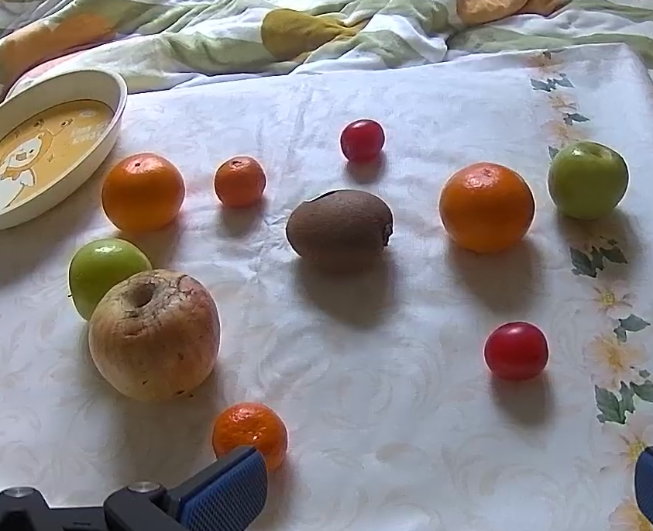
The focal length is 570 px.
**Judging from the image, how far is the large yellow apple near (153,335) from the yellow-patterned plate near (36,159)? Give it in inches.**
12 in

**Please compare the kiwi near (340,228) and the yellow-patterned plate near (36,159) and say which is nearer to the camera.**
the kiwi

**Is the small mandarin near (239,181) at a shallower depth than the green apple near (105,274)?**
no

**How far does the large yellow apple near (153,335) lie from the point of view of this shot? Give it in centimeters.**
27 cm

